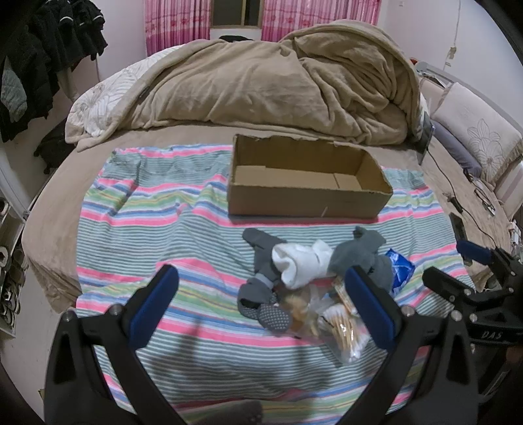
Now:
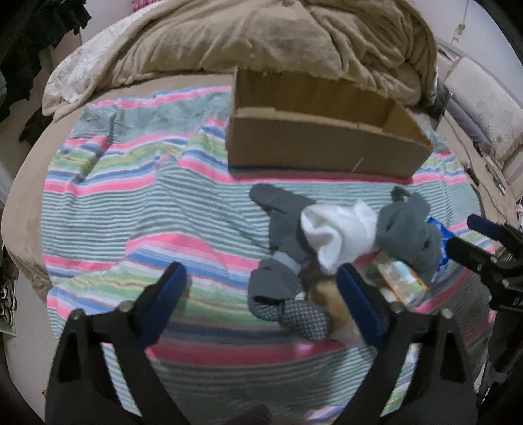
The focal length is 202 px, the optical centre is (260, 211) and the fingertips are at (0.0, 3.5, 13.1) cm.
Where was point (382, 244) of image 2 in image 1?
[335, 270]
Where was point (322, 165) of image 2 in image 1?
[296, 213]
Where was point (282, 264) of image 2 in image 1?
[261, 281]
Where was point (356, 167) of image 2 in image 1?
[324, 214]
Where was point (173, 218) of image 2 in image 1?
[191, 249]
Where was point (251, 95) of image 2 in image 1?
[247, 157]
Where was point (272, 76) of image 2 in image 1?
[263, 141]
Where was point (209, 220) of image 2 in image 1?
[214, 251]
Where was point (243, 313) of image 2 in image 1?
[233, 311]
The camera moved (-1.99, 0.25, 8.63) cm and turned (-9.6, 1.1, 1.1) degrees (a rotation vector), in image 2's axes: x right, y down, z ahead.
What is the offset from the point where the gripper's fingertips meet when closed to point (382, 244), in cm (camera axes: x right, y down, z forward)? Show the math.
Match in image 1: (335, 270)
Lens distortion: too large to triangulate
Estimated depth ≈ 14.7 cm
Right of the camera ≈ 10.5 cm
Down from the camera ≈ 2.8 cm
Offset = (right, down, depth) − fingertips = (10.5, 2.8, 14.7) − (0.0, 3.5, 13.1) = (10.5, -0.7, 1.6) cm
Between the fingers? no
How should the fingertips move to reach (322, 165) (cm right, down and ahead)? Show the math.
Match in image 1: (296, 213)
Lens distortion: too large to triangulate
Estimated depth ≈ 20.7 cm
Right of the camera ≈ 6.8 cm
Down from the camera ≈ -5.0 cm
Offset = (right, down, depth) − fingertips = (6.8, -5.0, 20.7) − (0.0, 3.5, 13.1) = (6.8, -8.5, 7.6) cm
Between the fingers? no
